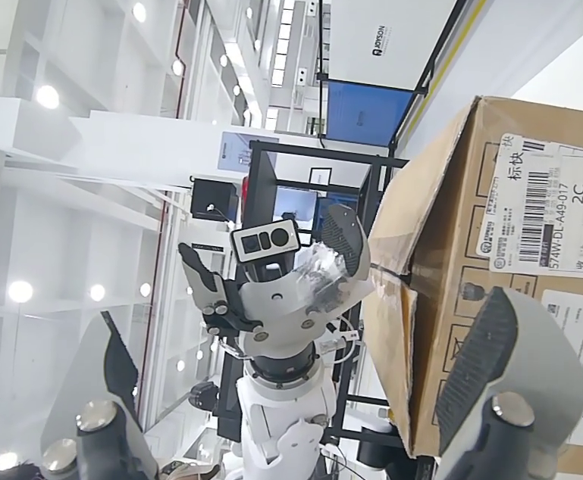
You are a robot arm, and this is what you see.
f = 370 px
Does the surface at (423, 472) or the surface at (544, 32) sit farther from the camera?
My answer is the surface at (544, 32).

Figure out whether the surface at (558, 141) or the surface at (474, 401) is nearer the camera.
That's the surface at (474, 401).

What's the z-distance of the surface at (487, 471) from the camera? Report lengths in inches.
That's 2.4 inches.

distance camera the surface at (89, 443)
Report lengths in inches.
Roughly 2.7 inches.

